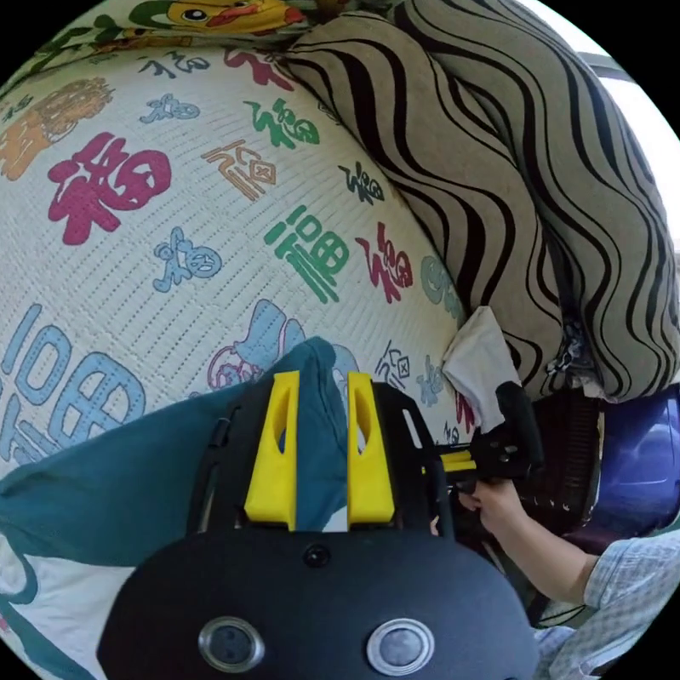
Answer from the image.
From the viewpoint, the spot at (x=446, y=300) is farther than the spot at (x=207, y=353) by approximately 28cm.
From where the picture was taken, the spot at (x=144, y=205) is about 15cm away.
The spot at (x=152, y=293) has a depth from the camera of 15cm.
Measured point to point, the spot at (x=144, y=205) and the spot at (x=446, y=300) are 49cm apart.
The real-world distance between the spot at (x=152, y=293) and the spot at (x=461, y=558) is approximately 23cm.
